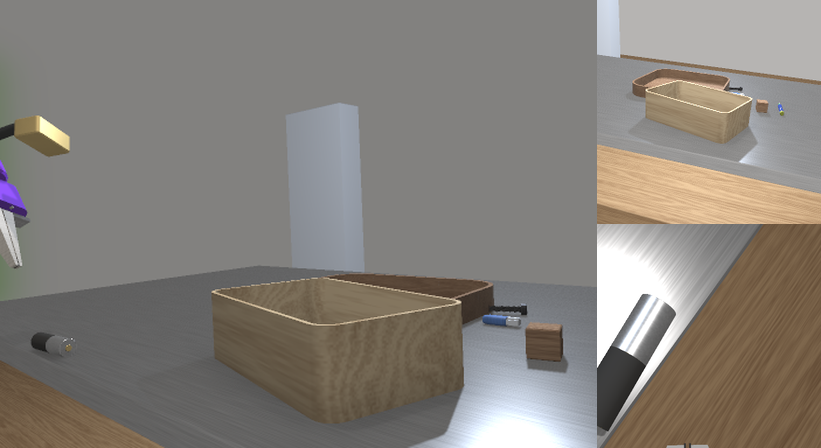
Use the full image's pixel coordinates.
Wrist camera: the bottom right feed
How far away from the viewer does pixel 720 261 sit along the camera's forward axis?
0.892 feet

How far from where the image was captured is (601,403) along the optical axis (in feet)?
0.723

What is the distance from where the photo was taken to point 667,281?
0.260m

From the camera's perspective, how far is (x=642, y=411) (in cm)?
99.0

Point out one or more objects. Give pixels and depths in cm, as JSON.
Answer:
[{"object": "battery", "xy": [625, 362], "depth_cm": 22.7}]

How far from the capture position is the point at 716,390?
3.430 ft
